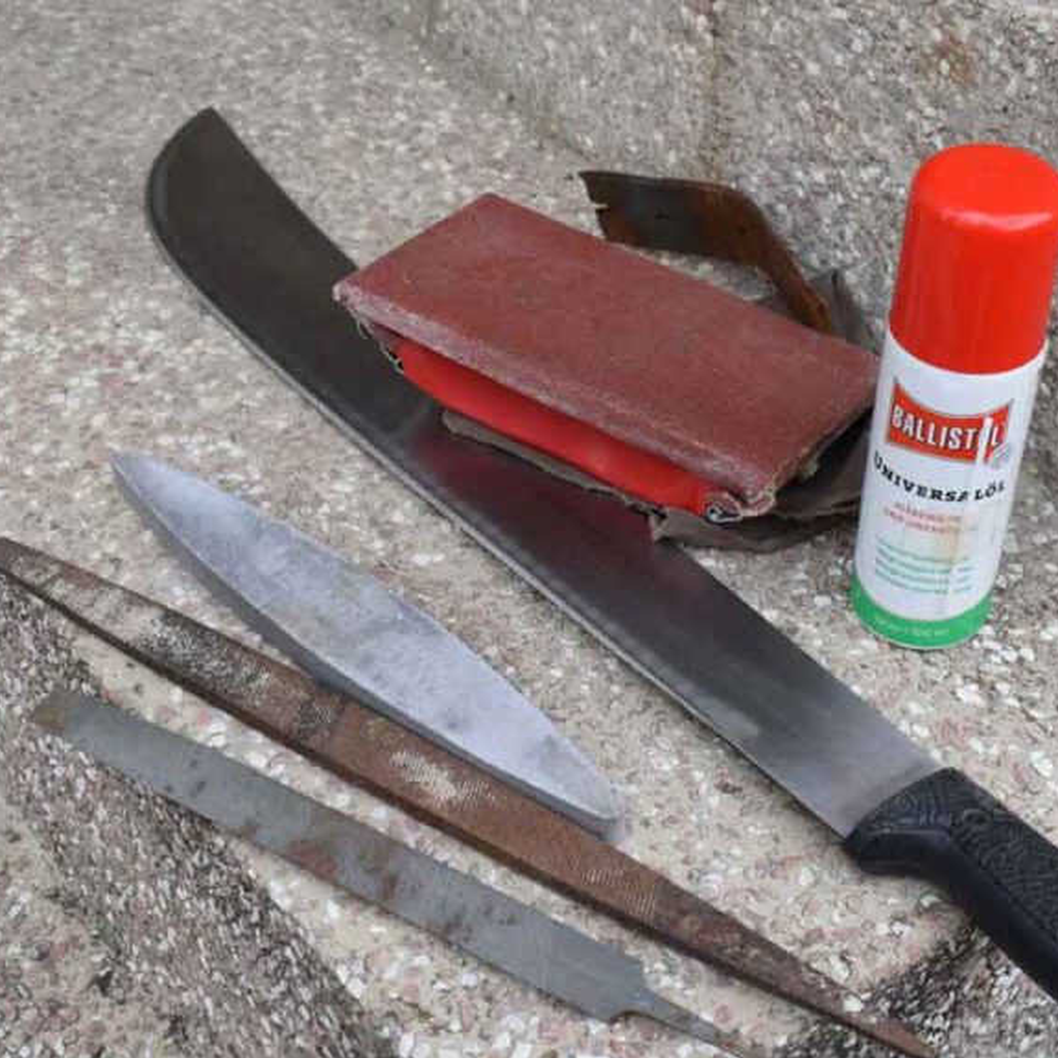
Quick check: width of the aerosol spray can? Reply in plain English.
For the aerosol spray can, the width is 4.4 cm.

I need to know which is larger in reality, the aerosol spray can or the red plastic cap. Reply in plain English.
In actual size, the bigger of the red plastic cap and the aerosol spray can is the aerosol spray can.

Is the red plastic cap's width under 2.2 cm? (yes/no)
no

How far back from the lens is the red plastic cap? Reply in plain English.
From the viewpoint of this photo, the red plastic cap is 66.4 cm away.

